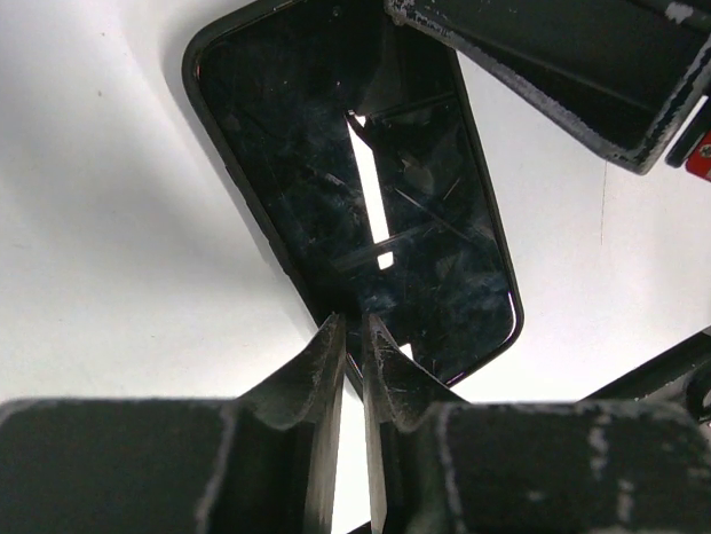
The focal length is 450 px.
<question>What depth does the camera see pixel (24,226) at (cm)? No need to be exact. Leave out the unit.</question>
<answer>12</answer>
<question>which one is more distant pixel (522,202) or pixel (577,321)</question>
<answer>pixel (577,321)</answer>
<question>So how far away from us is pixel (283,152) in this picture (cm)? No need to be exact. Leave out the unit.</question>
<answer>13</answer>
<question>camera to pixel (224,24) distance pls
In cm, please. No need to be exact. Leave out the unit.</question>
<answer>11</answer>
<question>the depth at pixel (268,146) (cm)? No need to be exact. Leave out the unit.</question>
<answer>12</answer>
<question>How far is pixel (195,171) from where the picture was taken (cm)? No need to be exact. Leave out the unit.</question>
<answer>13</answer>
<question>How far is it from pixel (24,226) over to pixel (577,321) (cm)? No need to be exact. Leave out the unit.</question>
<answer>22</answer>
